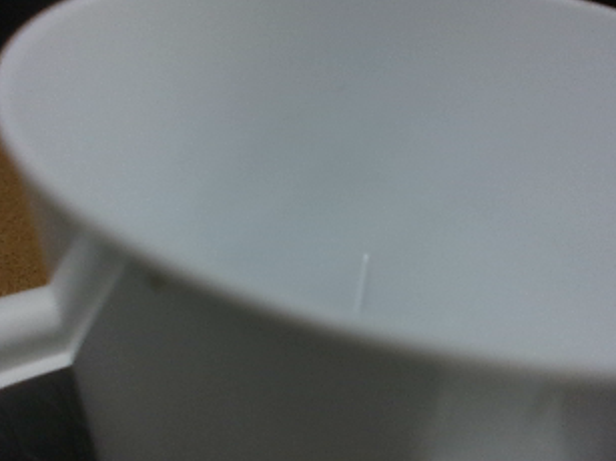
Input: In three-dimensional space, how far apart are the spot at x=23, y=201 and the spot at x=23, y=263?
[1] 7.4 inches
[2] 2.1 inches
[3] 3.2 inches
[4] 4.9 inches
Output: 3
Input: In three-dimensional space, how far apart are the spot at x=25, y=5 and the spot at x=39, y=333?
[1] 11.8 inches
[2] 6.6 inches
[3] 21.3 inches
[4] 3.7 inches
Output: 3
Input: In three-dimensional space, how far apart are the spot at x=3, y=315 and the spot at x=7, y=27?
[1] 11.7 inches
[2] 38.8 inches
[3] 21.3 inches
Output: 3
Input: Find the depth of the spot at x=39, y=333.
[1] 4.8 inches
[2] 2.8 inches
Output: 1
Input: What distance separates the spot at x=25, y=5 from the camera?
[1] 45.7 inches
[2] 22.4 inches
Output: 2
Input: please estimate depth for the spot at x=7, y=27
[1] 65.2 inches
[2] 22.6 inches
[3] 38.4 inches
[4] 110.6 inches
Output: 2
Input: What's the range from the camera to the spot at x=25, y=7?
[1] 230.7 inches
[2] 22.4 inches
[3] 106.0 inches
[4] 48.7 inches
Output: 2
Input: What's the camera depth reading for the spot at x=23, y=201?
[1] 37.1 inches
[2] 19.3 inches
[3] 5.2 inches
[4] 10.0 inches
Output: 2
